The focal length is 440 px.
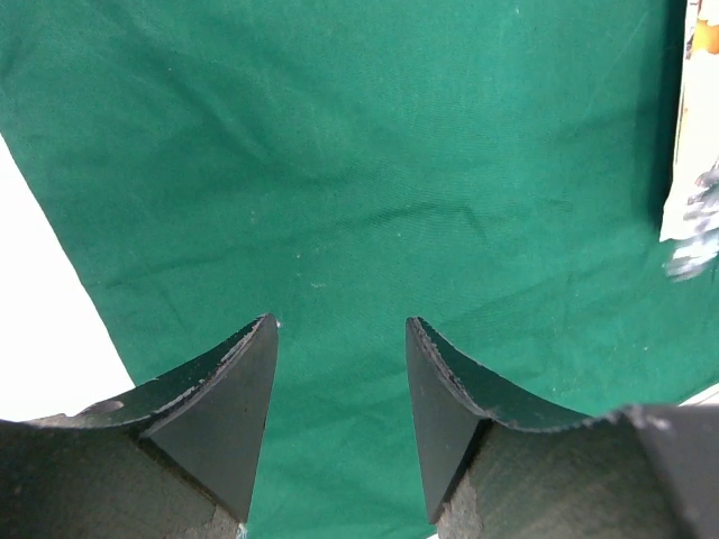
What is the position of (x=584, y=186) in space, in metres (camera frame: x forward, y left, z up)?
(0.309, -0.160, 0.062)

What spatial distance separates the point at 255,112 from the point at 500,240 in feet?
0.583

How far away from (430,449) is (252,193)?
166 millimetres

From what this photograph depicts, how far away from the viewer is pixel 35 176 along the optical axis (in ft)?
0.620

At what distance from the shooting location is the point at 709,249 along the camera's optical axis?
15.31 inches

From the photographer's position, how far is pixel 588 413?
41.4cm

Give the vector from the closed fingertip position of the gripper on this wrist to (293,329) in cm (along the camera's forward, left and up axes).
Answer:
(11.3, 3.3, -1.6)

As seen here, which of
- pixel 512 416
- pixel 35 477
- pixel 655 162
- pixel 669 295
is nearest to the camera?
pixel 35 477

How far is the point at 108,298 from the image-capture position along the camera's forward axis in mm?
218

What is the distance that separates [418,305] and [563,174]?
134 mm

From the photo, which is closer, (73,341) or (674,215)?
(73,341)

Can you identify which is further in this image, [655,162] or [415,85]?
[655,162]

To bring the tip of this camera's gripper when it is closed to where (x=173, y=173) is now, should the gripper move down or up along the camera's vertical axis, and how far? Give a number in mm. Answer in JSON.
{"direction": "up", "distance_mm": 65}

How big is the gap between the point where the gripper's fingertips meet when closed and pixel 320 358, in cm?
13.4

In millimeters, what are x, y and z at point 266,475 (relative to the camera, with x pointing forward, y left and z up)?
(297, 61, -136)

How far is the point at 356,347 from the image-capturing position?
0.284m

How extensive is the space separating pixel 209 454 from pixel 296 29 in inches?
7.63

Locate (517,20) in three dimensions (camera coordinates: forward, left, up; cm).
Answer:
(24.7, -9.0, 14.3)

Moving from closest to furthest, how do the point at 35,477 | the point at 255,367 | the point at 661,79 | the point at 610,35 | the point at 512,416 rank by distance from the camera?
1. the point at 35,477
2. the point at 512,416
3. the point at 255,367
4. the point at 610,35
5. the point at 661,79

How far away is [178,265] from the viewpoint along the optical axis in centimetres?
22.5

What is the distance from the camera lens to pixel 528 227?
30.3 cm

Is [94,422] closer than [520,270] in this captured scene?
Yes

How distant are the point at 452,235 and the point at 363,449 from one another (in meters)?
0.168

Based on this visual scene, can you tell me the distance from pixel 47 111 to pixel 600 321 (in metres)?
0.398

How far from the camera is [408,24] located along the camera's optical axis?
8.87 inches

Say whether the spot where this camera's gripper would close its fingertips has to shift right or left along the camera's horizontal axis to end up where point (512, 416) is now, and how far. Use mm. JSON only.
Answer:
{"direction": "right", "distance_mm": 29}

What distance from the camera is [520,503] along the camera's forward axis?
0.179ft
